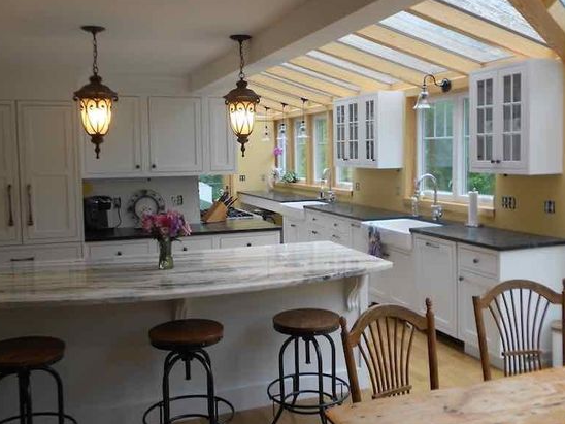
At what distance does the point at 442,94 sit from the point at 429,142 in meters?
0.58

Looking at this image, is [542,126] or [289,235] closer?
[542,126]

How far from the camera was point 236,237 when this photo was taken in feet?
17.1

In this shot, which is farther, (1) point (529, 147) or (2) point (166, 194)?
(2) point (166, 194)

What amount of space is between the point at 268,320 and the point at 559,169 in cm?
234

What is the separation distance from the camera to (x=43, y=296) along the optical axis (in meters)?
2.72

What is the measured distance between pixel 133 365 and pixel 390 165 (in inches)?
138

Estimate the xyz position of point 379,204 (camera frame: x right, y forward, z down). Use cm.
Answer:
(111, 636, -9)

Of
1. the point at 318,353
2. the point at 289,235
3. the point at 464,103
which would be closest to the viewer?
the point at 318,353

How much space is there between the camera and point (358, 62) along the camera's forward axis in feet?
17.0

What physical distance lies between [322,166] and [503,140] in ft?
14.5

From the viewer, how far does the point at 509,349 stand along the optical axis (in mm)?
2503

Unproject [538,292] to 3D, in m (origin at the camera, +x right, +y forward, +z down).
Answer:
(1.11, 2.44, 0.35)

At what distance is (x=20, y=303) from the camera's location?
2650 millimetres

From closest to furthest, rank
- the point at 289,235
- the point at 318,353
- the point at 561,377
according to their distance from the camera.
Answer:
the point at 561,377
the point at 318,353
the point at 289,235

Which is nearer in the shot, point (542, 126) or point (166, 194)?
point (542, 126)

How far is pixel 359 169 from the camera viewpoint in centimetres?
678

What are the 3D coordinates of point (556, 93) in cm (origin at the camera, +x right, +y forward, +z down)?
(195, 391, -84)

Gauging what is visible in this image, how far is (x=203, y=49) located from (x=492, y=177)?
265 centimetres

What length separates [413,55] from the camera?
457 cm

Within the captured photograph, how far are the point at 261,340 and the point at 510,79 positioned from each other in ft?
8.43

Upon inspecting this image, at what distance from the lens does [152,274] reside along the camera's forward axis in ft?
10.3

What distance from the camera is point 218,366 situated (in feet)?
11.2
